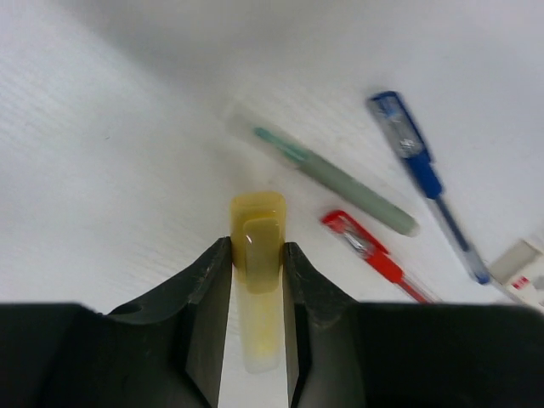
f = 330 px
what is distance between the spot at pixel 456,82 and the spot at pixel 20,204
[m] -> 0.210m
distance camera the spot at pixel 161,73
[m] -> 0.135m
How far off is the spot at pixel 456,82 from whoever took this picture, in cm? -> 15.4cm
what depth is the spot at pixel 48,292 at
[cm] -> 17.6cm
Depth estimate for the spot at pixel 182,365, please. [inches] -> 2.6in
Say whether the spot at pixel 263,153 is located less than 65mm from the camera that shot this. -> no
